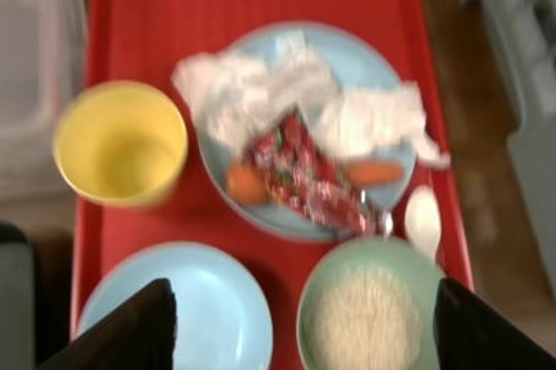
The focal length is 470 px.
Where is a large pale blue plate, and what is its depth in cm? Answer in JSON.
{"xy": [225, 343], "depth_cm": 33.2}
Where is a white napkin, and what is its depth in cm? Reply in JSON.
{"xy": [240, 92], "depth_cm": 35.1}
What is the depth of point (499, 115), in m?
0.453
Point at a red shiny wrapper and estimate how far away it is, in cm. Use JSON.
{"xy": [303, 177], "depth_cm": 34.6}
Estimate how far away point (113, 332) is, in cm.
6.9
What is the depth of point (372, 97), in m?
0.393
